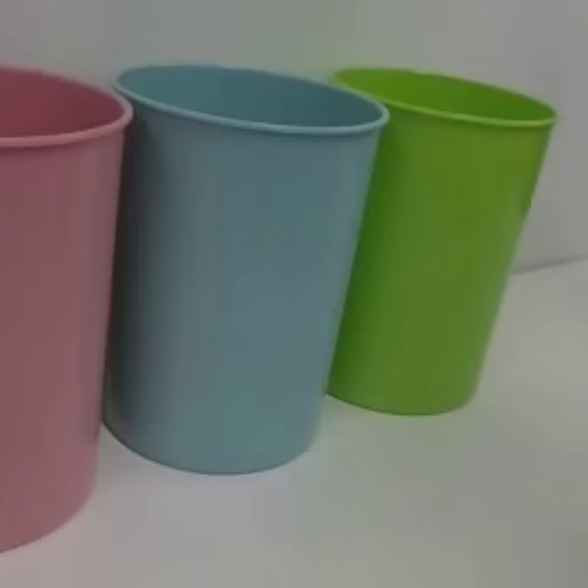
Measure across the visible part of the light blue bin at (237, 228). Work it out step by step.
Physical span ≈ 26.7 cm
Opposite edges: (238, 470), (252, 70)
Span in the image = √((252 − 238)² + (470 − 70)²) = 400 px
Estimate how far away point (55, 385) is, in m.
0.428
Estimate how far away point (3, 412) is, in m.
0.413
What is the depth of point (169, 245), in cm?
47.6
